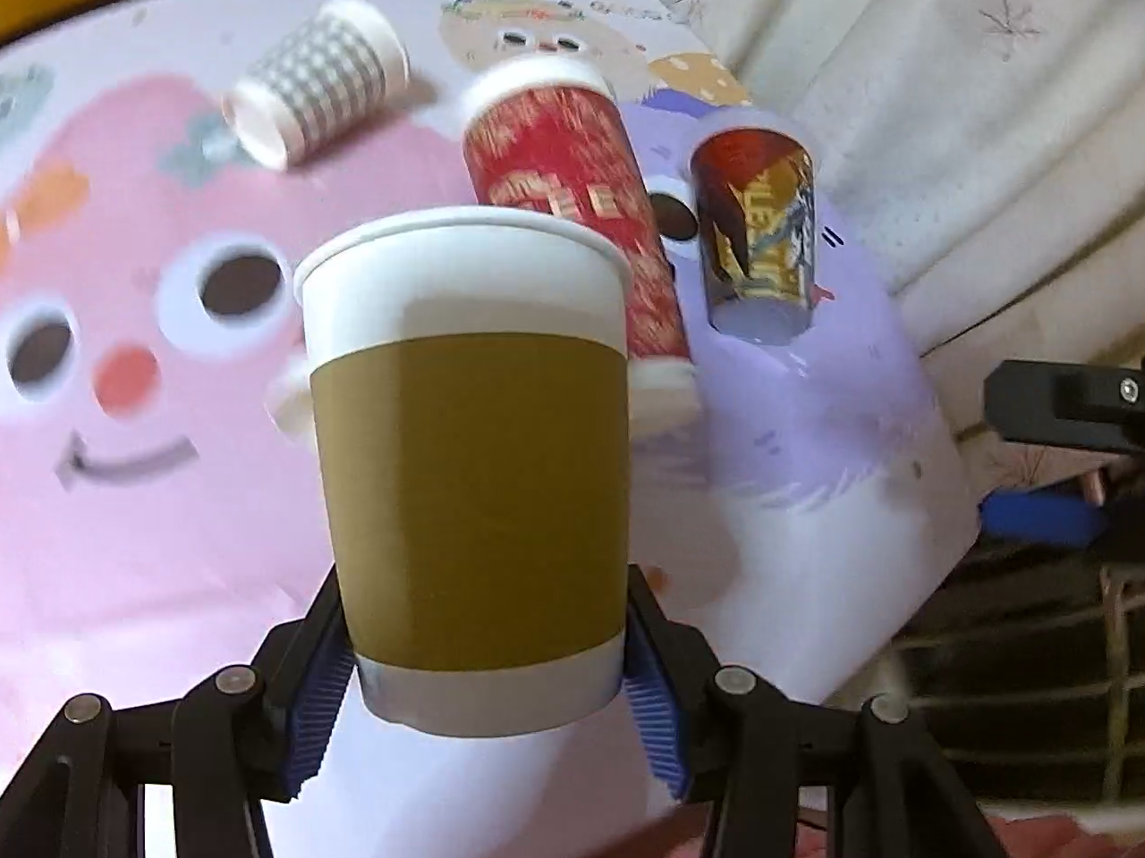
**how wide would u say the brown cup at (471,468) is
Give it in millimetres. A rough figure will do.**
Probably around 57 mm.

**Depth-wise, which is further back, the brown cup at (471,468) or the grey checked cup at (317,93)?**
It would be the grey checked cup.

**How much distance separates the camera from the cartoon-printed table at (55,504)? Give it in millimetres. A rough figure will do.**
Approximately 192 mm.

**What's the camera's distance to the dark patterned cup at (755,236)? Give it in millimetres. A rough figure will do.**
Close to 261 mm.

